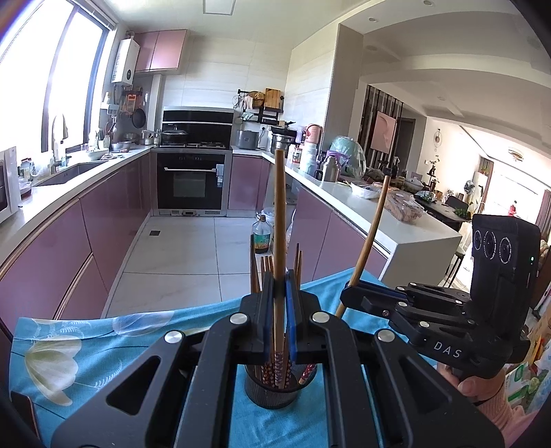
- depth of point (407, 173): 2.53 m.
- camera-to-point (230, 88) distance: 2.27 m.
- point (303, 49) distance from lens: 1.88 m.
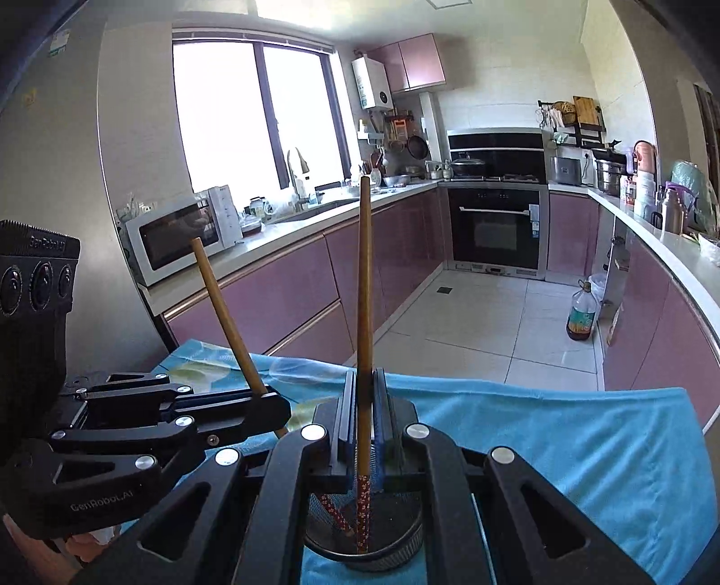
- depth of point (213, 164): 1.23 m.
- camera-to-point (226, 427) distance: 0.08 m.
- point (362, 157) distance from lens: 2.07 m.
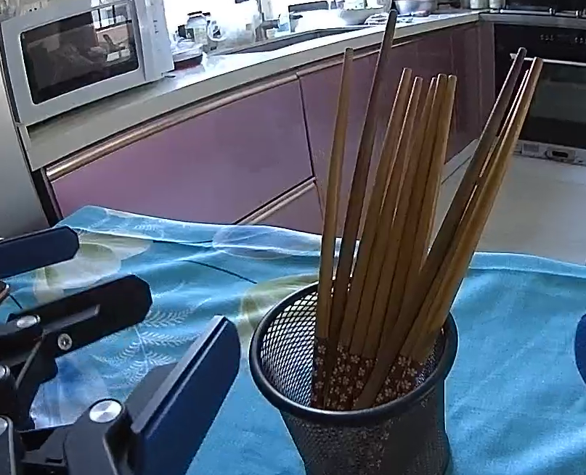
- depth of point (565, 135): 1.95 m.
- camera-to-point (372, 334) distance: 0.21 m.
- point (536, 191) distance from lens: 1.83 m.
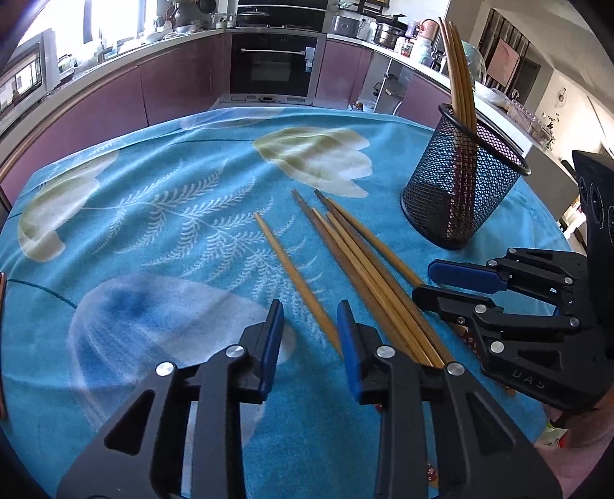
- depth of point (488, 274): 0.12 m.
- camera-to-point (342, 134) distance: 0.25 m.
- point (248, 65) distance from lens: 1.62 m.
